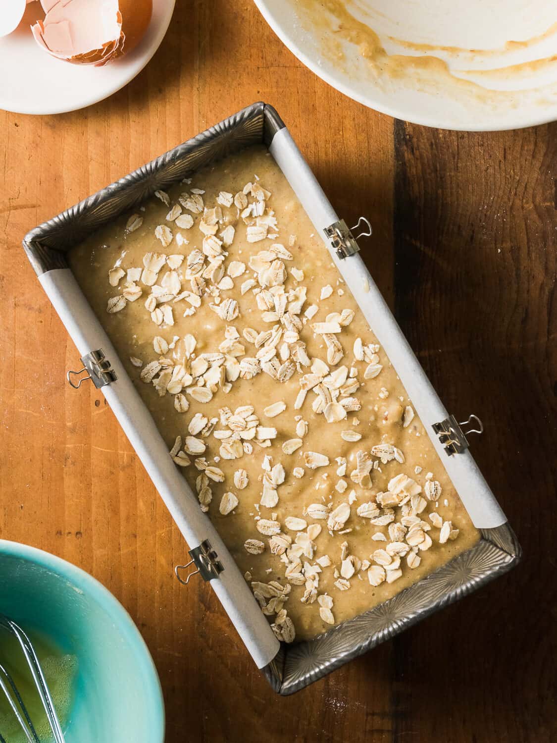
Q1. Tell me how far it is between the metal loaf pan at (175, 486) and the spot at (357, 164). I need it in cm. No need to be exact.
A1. 19

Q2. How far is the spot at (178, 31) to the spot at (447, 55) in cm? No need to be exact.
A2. 14

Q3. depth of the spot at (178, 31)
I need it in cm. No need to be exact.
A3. 50

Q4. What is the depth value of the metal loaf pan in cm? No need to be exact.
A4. 45

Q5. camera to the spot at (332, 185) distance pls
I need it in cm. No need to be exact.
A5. 50

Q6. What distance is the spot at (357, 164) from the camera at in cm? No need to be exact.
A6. 50

